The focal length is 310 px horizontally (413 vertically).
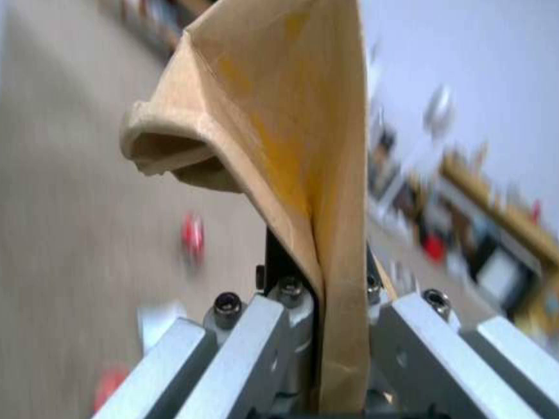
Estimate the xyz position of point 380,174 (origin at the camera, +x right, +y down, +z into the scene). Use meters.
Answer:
(1.275, -0.329, 3.956)

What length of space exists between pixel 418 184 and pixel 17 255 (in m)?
3.729

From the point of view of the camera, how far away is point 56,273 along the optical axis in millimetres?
565

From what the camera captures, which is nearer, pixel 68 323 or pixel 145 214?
pixel 68 323

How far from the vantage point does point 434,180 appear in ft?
12.218

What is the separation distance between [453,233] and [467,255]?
0.231 metres

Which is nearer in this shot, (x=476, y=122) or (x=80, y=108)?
(x=80, y=108)

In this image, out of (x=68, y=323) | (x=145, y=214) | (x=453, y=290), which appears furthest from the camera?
(x=453, y=290)

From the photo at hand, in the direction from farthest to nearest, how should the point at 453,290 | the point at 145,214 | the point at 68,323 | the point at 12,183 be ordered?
the point at 453,290, the point at 145,214, the point at 12,183, the point at 68,323

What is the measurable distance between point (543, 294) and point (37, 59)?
13.746 feet

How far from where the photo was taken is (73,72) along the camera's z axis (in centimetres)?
112.9

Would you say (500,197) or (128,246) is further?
(500,197)

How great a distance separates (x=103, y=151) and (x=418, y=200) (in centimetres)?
337.1

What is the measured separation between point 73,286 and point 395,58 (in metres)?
4.481

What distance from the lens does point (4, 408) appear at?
399 mm

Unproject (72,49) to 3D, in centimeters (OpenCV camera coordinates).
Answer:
(-83.6, -48.4, 125.7)

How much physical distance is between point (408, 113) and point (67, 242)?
4.376m

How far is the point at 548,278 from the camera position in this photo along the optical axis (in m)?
3.160

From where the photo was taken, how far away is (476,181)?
340.9 cm

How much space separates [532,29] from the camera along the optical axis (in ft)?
11.937

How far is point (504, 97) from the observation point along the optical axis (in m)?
3.820

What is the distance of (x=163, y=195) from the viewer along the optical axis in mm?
942

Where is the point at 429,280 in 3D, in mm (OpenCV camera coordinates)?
(1094, 387, 2281)
